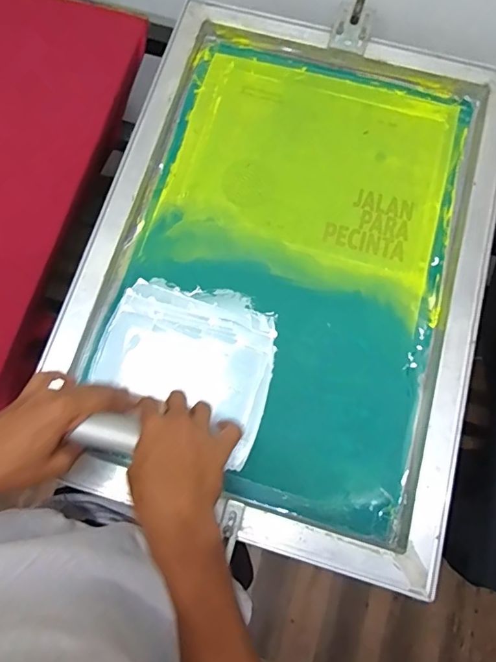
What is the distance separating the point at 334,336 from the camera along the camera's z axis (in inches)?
21.28

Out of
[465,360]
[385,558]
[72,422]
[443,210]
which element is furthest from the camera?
[443,210]

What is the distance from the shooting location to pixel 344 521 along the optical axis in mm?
493

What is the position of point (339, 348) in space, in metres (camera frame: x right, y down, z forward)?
(0.107, 0.020, 0.537)

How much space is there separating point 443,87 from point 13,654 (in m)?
0.764

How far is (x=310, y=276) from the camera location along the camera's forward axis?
55.6 cm

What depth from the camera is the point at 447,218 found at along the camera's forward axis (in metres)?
0.588

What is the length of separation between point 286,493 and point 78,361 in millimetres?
277

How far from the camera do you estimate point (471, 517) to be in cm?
52.6

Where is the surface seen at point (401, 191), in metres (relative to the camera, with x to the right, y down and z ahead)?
(0.200, -0.183, 0.596)

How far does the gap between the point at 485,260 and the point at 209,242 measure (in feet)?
1.098

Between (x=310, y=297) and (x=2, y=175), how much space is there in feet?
1.515

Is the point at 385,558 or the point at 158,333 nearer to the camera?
the point at 385,558

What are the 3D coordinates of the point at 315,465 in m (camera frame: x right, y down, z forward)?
(0.074, 0.150, 0.502)

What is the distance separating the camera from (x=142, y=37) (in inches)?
24.47

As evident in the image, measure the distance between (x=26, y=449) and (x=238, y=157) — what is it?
44.4 centimetres

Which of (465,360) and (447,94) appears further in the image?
(447,94)

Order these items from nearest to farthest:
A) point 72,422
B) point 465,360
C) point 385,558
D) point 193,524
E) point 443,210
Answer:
point 193,524 → point 72,422 → point 385,558 → point 465,360 → point 443,210

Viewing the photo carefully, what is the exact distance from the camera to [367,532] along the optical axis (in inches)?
19.26

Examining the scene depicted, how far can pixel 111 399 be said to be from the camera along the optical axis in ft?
1.308

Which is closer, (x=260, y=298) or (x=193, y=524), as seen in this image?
(x=193, y=524)

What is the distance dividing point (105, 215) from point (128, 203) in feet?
0.107

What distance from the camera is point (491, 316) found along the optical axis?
635 millimetres
